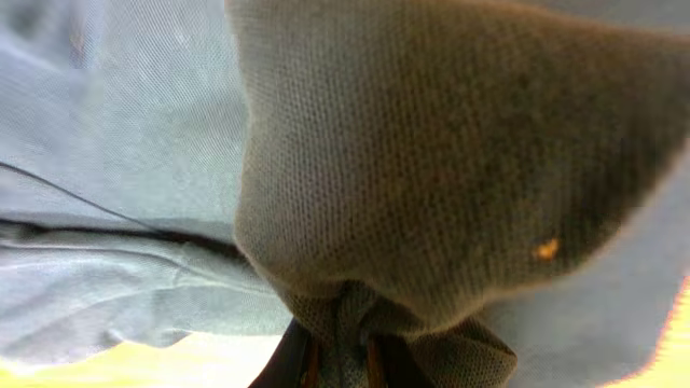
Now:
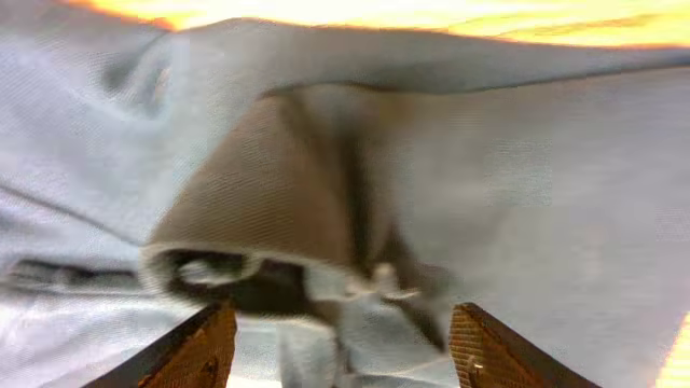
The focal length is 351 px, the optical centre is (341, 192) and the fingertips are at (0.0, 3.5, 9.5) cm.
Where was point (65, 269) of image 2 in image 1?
[20, 225]
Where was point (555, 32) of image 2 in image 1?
out of view
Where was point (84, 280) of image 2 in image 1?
[38, 235]
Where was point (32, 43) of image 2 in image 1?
out of view
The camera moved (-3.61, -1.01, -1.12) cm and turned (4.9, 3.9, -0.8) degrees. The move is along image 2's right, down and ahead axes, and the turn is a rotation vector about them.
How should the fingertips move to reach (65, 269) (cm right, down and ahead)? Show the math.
Same point in image 1: (20, 225)
Lens distortion: small
With the camera's turn undone = (20, 225) rotated by (-4.9, -3.9, 0.8) degrees = (-32, 254)
Disparity in x = -32 − 65 = -97 px
Pixels from centre = -32 − 341 = -373 px
Depth = (focal length × move right − pixels from centre × move ahead) ÷ disparity = (351 × (-3.61) − (-373) × (-1.12)) ÷ (-97) = (-1267.11 − 417.76) ÷ (-97) = -1684.87 ÷ (-97) = 17.4 cm
Right of the camera ≈ -13.9 cm
Down from the camera ≈ 3.9 cm
Offset = (right, down, depth) − fingertips = (-13.9, 3.9, 17.4) − (0.0, 3.5, 9.5) = (-13.9, 0.4, 7.9) cm
Between the fingers? no
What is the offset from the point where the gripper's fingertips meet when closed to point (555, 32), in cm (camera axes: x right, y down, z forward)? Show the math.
Same point in image 1: out of view, so can't triangulate
Estimated depth ≈ 14.2 cm
Right of the camera = (x − centre x) × depth ÷ focal length = (555 − 341) × 14.2 ÷ 351 = 8.7 cm
Down from the camera = (y − centre y) × depth ÷ focal length = (32 − 192) × 14.2 ÷ 351 = -6.5 cm
Offset = (right, down, depth) − fingertips = (8.7, -6.5, 14.2) − (0.0, 3.5, 9.5) = (8.7, -10.0, 4.7) cm
Between the fingers? no
